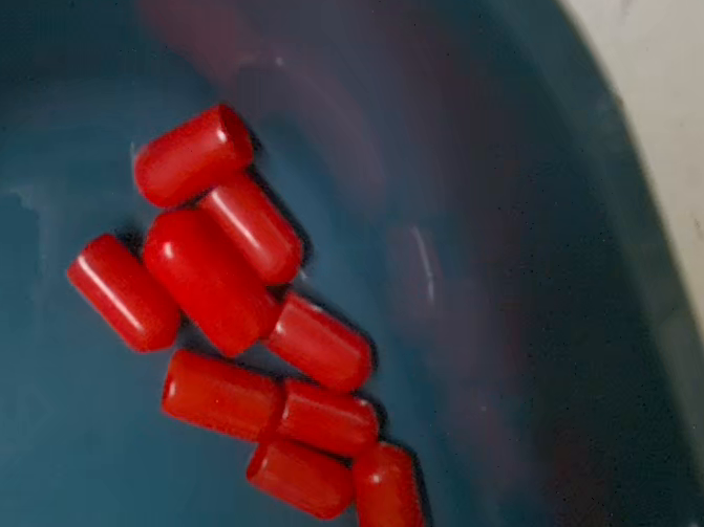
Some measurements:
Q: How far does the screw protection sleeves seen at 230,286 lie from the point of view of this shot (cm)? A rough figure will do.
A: The distance between the lens and the screw protection sleeves seen at 230,286 is 11 cm.
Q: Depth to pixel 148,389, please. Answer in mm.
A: The z-distance from the camera to pixel 148,389 is 113 mm.
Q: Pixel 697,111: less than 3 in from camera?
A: Nope.
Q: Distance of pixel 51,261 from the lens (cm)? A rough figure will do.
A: Pixel 51,261 appears at a camera distance of 11 cm.
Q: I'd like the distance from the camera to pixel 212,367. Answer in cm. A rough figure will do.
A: From the viewpoint of this photo, pixel 212,367 is 11 cm away.
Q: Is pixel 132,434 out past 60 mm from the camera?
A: Yep.
